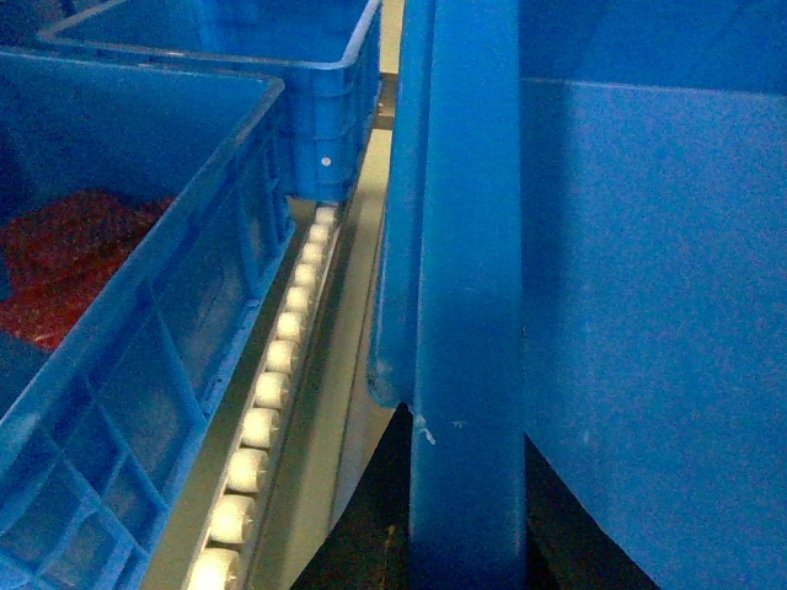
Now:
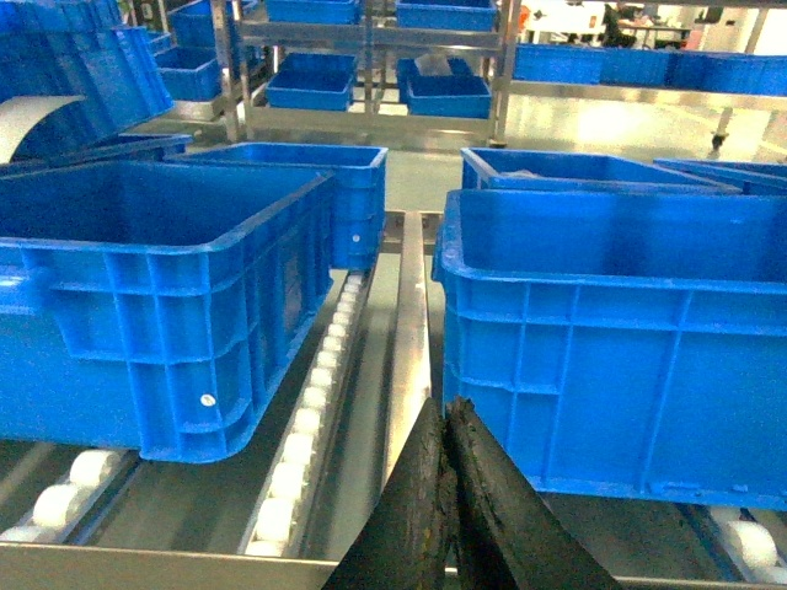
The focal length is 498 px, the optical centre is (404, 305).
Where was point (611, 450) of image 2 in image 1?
out of view
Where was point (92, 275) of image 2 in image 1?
out of view
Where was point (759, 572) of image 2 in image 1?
out of view
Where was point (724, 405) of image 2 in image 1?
out of view
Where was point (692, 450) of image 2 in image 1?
out of view
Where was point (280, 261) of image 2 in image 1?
[165, 328]
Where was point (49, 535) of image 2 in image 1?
out of view
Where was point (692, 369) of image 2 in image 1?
out of view
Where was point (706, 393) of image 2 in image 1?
out of view
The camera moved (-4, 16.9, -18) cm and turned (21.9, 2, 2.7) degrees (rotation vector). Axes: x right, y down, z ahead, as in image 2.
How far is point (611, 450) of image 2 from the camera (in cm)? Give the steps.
In image 1: out of view, so can't triangulate
Estimated depth ≈ 32.7 cm
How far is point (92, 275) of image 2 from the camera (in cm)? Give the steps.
In image 1: out of view, so can't triangulate
Estimated depth ≈ 30.0 cm
